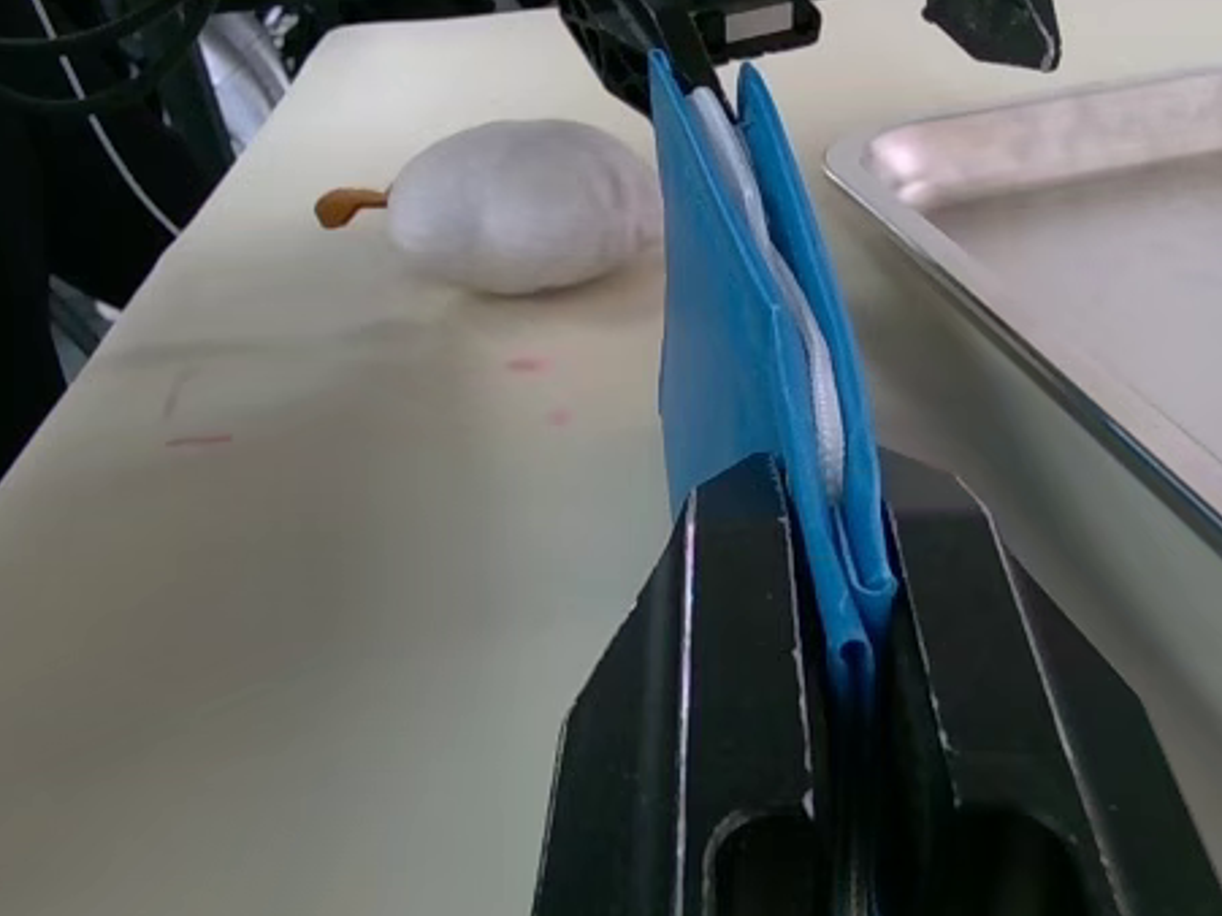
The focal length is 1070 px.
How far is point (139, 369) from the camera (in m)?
0.30
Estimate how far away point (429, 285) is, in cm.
33.9
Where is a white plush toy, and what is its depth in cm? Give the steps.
Pixel: (510, 207)
Opposite edges: (490, 123), (490, 291)
Apparent size = 291 − 123 = 168 px
Physical size ≈ 4.7 cm
Distance = focal length × physical size / apparent size = 1070 × 4.7 / 168 = 29.9 cm
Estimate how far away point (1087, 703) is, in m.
0.06
